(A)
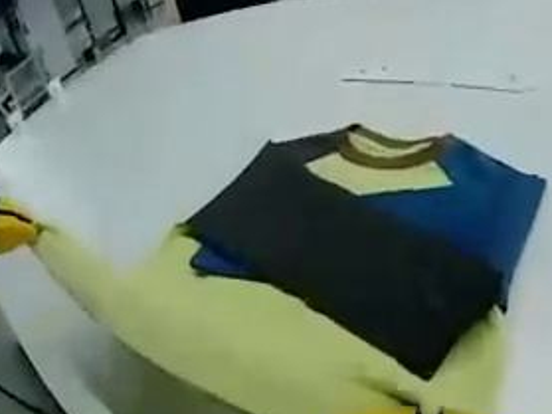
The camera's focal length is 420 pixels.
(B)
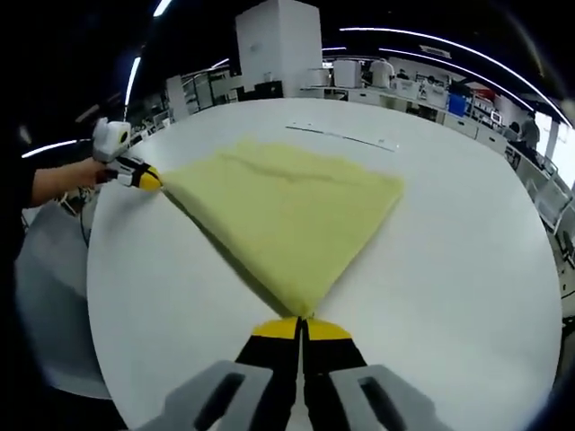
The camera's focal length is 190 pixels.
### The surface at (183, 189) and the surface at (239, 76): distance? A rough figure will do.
353 cm

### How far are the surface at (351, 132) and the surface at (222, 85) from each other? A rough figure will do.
640 cm

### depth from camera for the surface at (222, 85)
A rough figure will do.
434 cm

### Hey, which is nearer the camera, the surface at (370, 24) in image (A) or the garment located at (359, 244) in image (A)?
The garment located at (359, 244) in image (A)

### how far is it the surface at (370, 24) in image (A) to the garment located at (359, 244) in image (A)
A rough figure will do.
65 cm

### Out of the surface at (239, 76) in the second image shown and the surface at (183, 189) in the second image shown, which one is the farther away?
The surface at (239, 76) in the second image shown

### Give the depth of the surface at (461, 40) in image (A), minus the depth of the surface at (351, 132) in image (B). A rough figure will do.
22 cm

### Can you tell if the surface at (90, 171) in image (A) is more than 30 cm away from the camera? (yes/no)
Yes

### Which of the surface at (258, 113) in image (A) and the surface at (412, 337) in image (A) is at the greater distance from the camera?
The surface at (258, 113) in image (A)

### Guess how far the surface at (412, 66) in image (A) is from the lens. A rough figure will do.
59 cm

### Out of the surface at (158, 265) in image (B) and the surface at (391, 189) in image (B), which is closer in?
The surface at (158, 265) in image (B)

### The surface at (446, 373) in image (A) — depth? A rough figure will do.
23 cm

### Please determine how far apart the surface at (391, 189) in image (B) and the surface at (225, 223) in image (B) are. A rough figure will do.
20 cm

